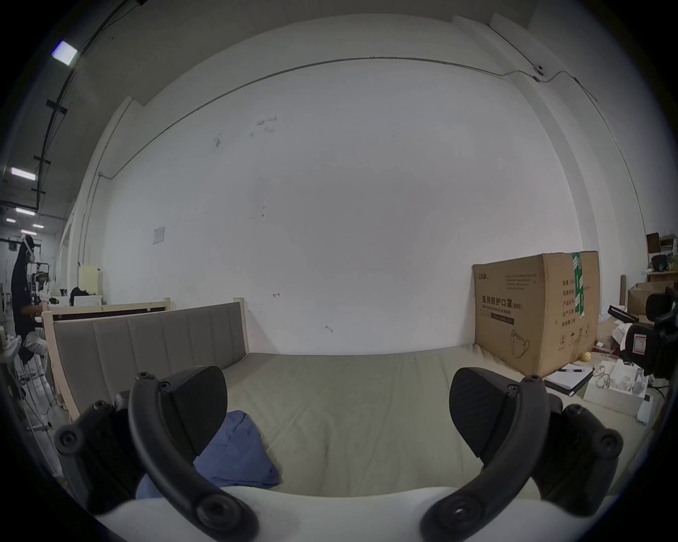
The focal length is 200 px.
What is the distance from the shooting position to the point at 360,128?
1228 millimetres

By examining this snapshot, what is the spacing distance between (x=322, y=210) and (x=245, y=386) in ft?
3.509

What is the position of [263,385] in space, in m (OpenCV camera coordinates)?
(-0.334, 0.504, 0.754)

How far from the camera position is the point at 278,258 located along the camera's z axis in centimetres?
125.4

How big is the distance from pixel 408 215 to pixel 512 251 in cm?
80.8

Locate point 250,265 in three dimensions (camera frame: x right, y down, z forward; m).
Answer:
(-0.608, -0.046, 1.279)

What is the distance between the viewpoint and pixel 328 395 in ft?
2.236

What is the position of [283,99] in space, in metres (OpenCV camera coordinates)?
(-0.518, -1.580, 1.343)

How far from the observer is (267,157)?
1.314 meters

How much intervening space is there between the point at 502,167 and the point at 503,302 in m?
1.097

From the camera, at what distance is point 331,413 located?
56.4 cm

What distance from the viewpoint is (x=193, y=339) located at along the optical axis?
0.761 m

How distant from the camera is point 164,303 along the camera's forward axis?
1298 mm

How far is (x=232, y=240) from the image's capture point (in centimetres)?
130.9

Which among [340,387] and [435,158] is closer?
[340,387]

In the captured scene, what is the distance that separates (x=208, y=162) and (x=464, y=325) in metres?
2.411

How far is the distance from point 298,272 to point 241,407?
0.829 meters

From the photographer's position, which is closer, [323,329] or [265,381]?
[265,381]

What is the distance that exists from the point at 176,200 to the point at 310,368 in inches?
75.43

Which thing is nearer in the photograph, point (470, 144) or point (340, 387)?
point (340, 387)

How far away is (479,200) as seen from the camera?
42.92 inches
